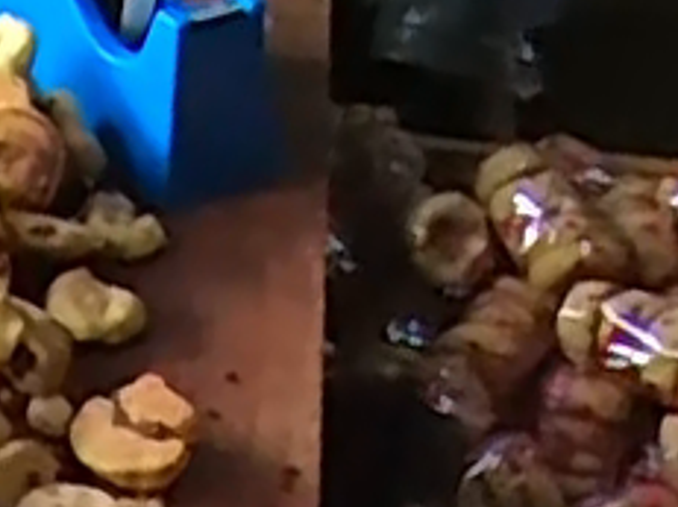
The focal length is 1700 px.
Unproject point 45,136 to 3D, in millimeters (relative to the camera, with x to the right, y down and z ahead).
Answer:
(-112, -45, 642)

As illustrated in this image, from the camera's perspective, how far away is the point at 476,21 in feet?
3.120

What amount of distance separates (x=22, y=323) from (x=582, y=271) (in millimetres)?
279

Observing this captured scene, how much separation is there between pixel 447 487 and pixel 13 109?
239mm

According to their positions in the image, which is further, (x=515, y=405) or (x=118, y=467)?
(x=515, y=405)

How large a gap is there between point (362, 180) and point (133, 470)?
0.326 m

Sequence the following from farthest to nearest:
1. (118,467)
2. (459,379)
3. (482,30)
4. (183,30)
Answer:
1. (482,30)
2. (459,379)
3. (183,30)
4. (118,467)

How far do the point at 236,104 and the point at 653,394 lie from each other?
21.4cm

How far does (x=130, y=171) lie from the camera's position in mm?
693

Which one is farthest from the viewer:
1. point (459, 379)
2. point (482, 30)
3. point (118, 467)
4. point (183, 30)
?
point (482, 30)

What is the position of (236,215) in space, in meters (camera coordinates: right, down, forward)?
(-0.042, -0.015, 0.687)

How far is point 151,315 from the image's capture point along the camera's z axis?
2.049 feet

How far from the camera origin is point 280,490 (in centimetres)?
57.4

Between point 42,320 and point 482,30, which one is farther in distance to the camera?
point 482,30

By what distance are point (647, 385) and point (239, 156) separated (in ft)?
0.645

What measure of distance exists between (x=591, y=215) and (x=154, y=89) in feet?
0.709

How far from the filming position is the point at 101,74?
69.2cm

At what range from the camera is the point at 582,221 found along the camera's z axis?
760 millimetres

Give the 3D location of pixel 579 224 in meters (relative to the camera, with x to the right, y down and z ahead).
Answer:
(0.106, -0.013, 0.758)

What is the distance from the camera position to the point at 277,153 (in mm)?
696

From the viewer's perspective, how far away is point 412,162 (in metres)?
0.888

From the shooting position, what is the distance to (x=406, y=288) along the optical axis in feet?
2.651

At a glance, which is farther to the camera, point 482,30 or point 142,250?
point 482,30
